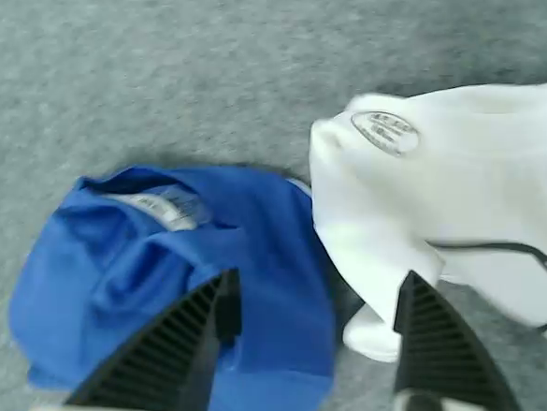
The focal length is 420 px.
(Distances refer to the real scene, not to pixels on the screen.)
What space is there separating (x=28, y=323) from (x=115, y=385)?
0.792 feet

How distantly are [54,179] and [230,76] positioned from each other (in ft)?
0.499

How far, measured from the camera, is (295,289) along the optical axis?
0.210 m

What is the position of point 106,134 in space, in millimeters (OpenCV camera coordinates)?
(-120, -51, 302)

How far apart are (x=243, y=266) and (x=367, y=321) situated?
0.081 meters

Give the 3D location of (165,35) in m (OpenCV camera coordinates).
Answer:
(-0.075, -0.119, 0.296)

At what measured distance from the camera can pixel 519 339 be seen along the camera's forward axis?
0.222m

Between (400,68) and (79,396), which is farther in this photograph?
(400,68)

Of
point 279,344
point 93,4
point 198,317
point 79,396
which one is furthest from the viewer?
point 93,4

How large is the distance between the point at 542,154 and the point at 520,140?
0.012 meters

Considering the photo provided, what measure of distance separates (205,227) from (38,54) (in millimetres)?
219

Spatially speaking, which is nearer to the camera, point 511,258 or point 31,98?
point 511,258

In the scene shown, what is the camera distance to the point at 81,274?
264 mm

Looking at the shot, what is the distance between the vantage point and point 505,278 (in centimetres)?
21.1

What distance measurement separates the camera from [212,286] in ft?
0.389

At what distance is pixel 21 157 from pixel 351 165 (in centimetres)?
26.0

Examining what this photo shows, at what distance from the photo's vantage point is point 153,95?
294 mm

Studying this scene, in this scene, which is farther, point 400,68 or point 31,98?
point 31,98

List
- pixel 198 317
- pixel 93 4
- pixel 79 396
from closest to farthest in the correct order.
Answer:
pixel 79 396
pixel 198 317
pixel 93 4

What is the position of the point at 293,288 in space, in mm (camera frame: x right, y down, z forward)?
(10, 41, 209)

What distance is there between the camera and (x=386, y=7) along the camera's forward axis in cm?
25.7

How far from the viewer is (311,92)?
0.264 meters

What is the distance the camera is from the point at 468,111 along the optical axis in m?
0.212
